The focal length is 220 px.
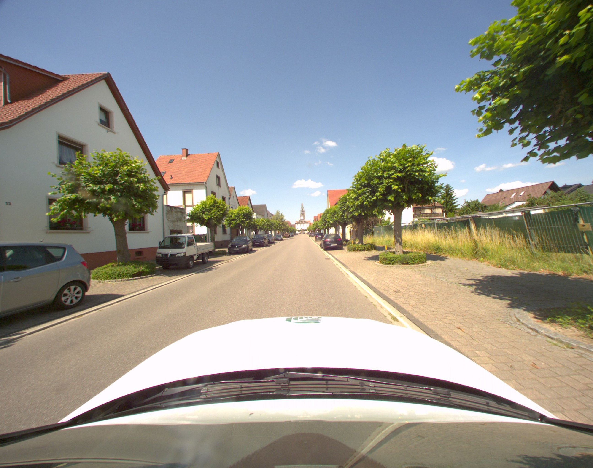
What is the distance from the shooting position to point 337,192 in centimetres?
5947

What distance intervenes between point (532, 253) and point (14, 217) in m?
18.6

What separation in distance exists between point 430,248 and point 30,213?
1857 centimetres

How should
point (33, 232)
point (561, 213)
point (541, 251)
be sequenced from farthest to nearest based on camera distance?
point (561, 213), point (33, 232), point (541, 251)

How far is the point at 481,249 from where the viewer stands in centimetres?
929

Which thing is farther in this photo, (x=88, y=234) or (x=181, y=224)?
(x=181, y=224)

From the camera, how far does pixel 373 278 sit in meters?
7.21

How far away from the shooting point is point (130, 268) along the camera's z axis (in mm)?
8677

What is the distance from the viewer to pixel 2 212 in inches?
310

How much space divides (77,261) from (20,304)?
1291 mm

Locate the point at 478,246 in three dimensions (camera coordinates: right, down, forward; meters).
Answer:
(7.57, 0.60, 9.44)

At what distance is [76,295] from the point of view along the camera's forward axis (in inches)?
210

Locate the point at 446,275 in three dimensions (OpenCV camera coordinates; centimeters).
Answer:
(459, 132, 698)

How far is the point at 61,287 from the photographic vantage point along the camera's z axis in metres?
5.06

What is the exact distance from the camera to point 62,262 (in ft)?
16.8

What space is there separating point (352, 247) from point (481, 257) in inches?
319

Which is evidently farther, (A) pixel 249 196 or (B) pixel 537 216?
(A) pixel 249 196

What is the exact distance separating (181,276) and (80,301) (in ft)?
12.3

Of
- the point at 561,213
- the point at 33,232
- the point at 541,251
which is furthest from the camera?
the point at 561,213

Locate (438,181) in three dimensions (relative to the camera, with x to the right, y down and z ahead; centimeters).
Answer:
(553, -201, 886)

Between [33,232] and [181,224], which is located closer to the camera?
[33,232]

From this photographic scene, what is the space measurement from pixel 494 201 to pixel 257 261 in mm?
70694

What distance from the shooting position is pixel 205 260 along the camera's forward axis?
12929mm
